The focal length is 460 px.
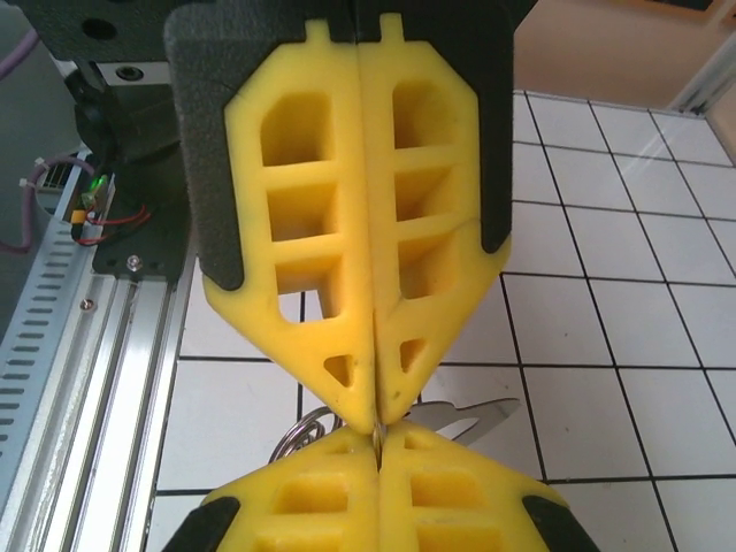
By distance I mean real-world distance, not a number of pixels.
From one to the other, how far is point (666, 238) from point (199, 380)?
53.9 cm

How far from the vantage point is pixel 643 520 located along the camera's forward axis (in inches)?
14.37

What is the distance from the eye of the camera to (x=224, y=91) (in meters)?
0.061

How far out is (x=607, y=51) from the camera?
2.182 feet

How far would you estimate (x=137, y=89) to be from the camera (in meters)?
0.316

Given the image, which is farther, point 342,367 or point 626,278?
point 626,278

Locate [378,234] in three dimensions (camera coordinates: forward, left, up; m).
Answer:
(0.071, -0.002, 0.007)

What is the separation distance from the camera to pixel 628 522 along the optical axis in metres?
0.362

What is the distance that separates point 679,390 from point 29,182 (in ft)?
2.089

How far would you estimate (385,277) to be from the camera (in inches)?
2.86

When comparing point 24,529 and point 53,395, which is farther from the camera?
point 53,395

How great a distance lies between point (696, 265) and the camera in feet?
1.720

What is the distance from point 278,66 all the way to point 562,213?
526mm

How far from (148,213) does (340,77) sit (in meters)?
0.399

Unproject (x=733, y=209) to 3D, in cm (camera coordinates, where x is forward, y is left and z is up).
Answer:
(58.8, -47.8, 9.3)

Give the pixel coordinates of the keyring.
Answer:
[301, 435]

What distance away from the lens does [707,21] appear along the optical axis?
2.103 ft
